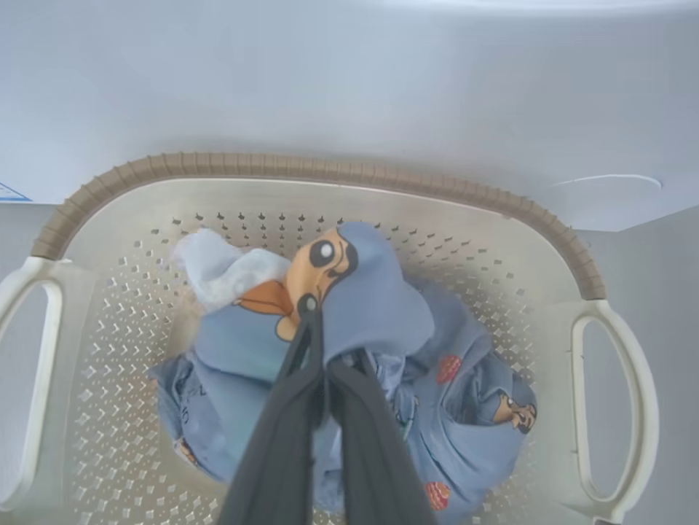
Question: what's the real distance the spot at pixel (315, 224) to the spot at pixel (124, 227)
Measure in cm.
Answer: It comes to 10.5 cm.

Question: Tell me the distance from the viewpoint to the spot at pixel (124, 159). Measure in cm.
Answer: The depth is 17.9 cm.

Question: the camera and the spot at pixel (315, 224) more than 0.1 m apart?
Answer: Yes.

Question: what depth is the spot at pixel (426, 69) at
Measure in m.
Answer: Its depth is about 0.128 m.

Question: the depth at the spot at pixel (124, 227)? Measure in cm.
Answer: 17.1 cm from the camera.

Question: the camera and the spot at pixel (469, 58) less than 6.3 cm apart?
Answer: No.

